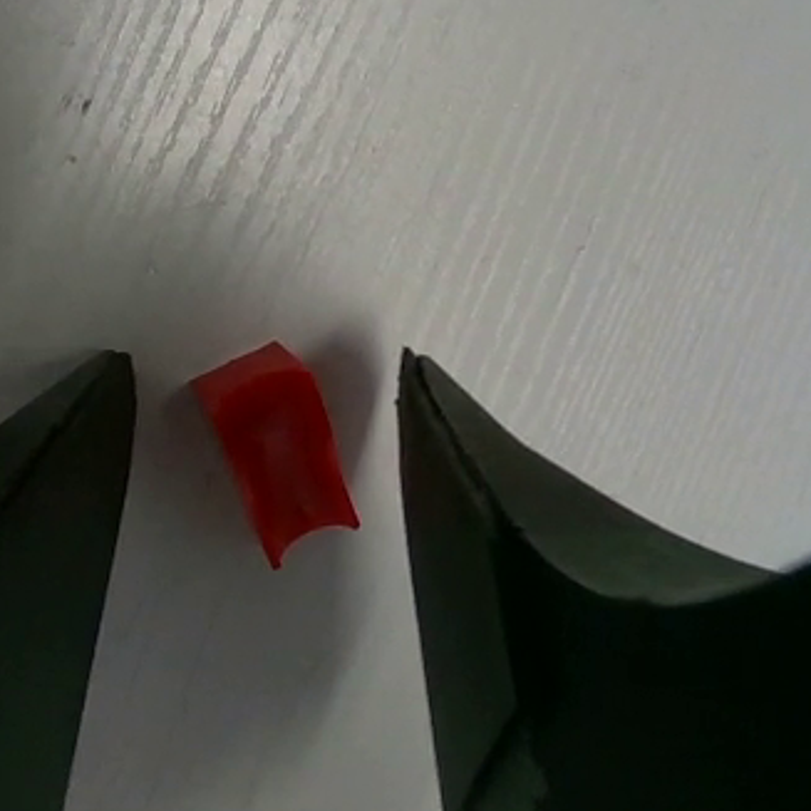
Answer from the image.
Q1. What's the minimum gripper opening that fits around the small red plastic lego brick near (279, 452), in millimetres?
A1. About 17 mm

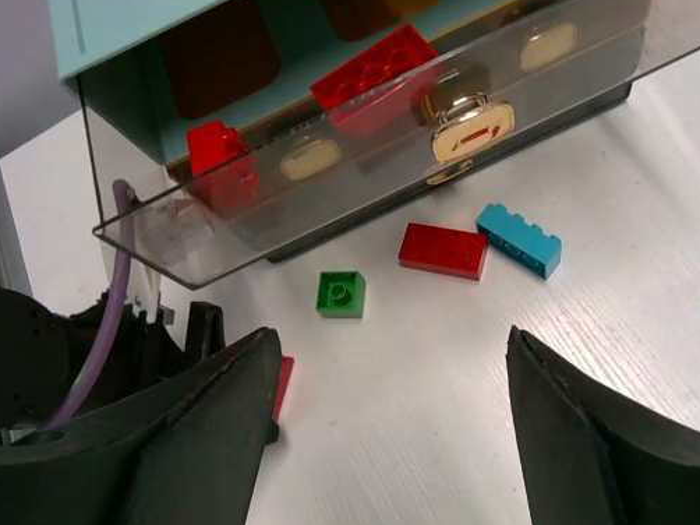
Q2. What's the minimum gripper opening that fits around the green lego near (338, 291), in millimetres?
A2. About 38 mm

